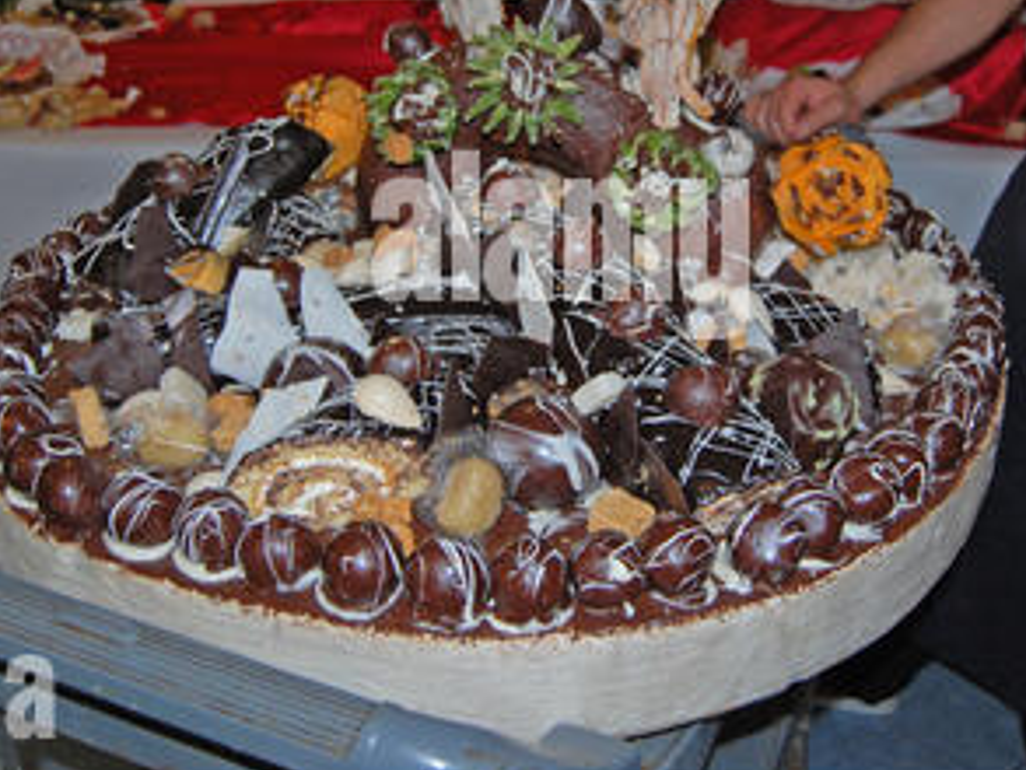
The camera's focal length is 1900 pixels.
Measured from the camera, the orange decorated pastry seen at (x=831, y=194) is 1.742 m away.
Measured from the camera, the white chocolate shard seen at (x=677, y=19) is 1.677 m away.
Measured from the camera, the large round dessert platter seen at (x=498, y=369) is 1.523 m away.
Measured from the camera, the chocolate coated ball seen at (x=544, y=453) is 1.424 m away.
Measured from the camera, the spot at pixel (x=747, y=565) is 1.382 m away.
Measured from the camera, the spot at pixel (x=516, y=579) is 1.330 m away.
